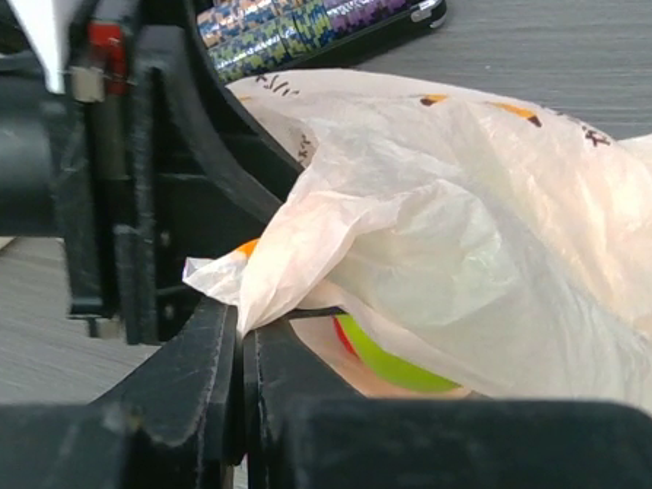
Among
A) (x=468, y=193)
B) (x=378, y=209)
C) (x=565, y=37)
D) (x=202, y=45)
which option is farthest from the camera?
(x=565, y=37)

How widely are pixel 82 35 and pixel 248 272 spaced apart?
8.6 cm

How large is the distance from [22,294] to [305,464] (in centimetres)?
57.4

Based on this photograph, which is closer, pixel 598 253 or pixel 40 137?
pixel 40 137

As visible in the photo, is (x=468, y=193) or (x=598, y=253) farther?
(x=598, y=253)

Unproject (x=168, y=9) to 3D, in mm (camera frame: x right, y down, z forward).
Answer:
(-51, -76, 196)

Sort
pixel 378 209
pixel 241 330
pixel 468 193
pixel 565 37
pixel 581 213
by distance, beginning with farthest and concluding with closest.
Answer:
pixel 565 37
pixel 581 213
pixel 468 193
pixel 378 209
pixel 241 330

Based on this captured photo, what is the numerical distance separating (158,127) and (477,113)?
0.405ft

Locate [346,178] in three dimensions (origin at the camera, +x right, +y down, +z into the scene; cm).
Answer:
(0.4, -1.6, 15.5)

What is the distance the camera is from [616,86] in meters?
0.429

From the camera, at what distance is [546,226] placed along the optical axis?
232 mm

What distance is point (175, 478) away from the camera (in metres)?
0.047

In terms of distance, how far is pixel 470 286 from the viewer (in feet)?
0.549

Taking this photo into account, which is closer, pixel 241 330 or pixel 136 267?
pixel 241 330

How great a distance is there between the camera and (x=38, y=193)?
176 mm

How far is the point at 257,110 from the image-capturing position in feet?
0.824

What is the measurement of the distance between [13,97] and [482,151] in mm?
158

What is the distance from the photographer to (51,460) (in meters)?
0.031

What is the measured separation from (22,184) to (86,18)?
0.051 meters

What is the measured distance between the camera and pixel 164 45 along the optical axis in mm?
153

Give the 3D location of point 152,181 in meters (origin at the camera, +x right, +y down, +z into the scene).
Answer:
(-0.048, -0.017, 0.170)

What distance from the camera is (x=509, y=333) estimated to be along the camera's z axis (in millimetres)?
175

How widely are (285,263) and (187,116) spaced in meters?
0.062
